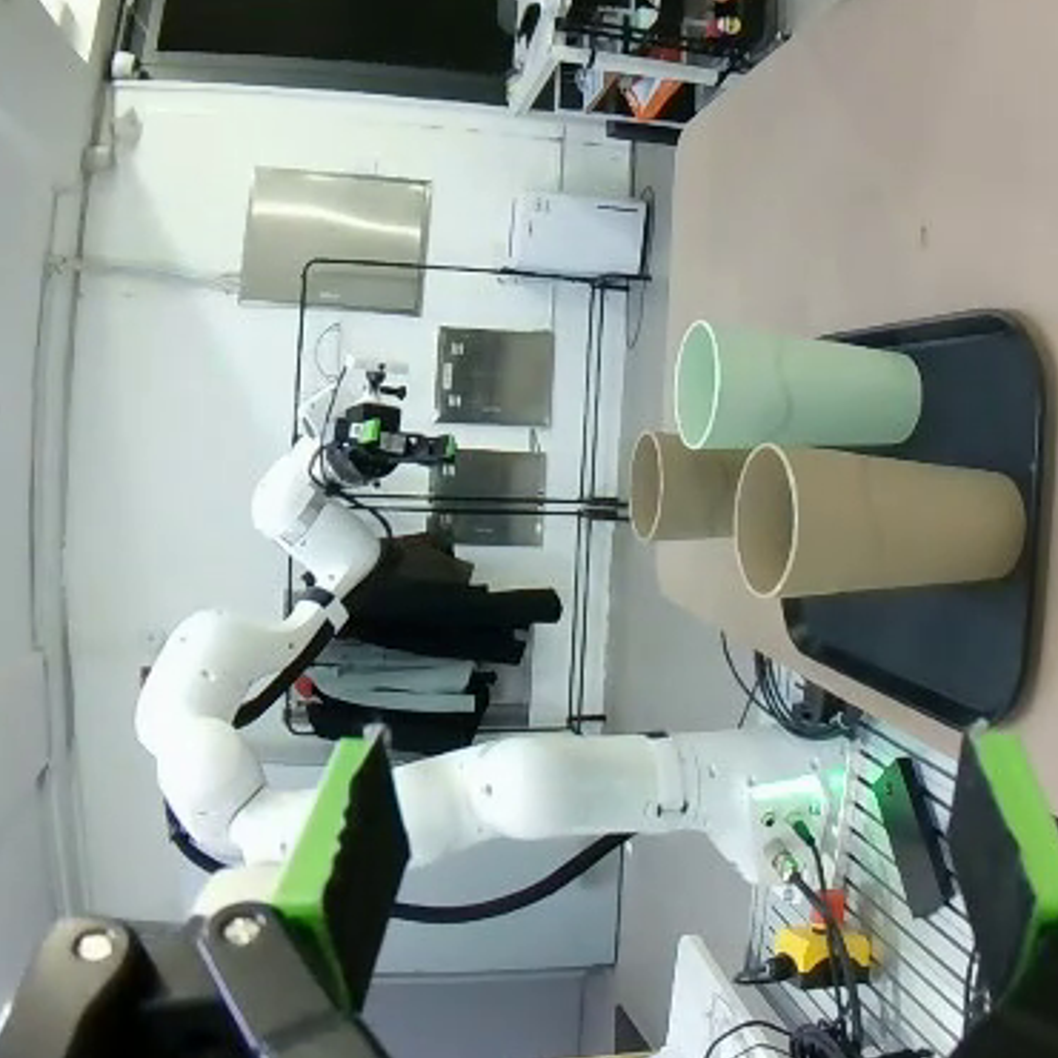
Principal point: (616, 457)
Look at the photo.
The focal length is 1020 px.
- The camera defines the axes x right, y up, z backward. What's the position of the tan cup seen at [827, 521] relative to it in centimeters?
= (11.0, -2.7, -52.9)
